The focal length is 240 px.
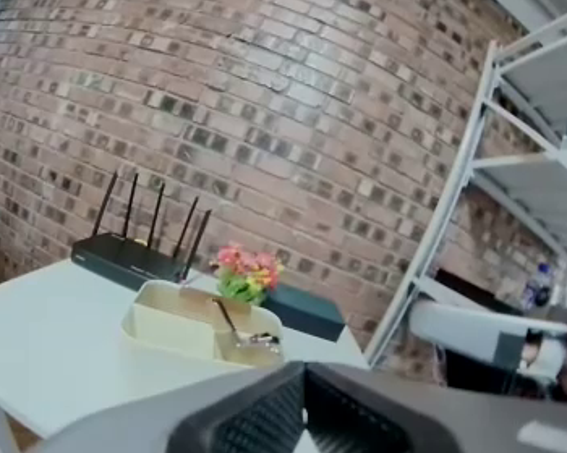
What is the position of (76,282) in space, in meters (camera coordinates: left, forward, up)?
(0.423, 0.408, -0.108)

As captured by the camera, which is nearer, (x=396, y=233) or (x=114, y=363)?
(x=114, y=363)

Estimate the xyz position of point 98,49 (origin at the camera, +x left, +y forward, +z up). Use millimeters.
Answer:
(635, 630, 621)

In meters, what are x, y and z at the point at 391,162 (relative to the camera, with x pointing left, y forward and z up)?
(-0.338, 0.727, 0.206)

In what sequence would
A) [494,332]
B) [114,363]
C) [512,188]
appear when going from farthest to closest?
[512,188] → [114,363] → [494,332]

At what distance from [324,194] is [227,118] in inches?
14.53

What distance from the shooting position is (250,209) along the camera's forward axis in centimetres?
72.5

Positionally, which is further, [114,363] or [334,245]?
[334,245]

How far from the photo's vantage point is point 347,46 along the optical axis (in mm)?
680

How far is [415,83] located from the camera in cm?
69.9

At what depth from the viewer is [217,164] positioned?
706 mm

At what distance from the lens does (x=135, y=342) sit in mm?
206

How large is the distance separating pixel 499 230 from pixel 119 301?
1.224 meters

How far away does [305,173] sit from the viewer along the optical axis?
72.2 centimetres

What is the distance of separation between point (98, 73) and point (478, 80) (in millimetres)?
1343

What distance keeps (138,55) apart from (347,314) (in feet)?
3.626

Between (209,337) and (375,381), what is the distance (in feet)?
0.837

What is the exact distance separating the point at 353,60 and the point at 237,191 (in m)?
0.557

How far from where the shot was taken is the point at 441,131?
0.719m

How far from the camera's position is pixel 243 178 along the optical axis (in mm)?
715

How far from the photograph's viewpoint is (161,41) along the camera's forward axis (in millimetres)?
647

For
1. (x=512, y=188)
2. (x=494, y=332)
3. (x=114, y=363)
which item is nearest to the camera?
(x=494, y=332)

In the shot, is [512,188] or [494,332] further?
[512,188]
